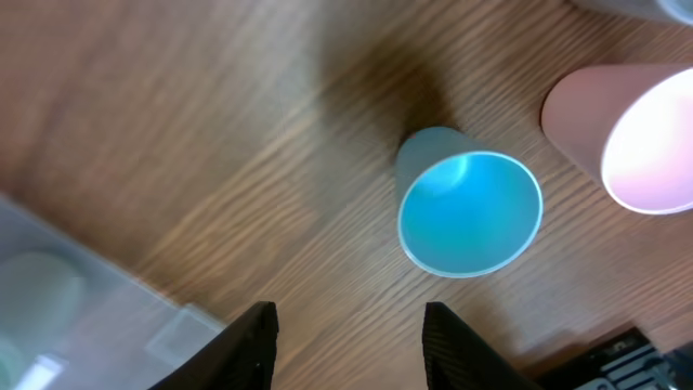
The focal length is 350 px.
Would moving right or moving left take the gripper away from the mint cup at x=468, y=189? Left
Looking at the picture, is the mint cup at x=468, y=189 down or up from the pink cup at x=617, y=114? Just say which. Down
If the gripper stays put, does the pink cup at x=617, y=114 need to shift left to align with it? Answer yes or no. Yes
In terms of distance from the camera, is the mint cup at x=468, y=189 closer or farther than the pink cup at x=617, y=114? Farther
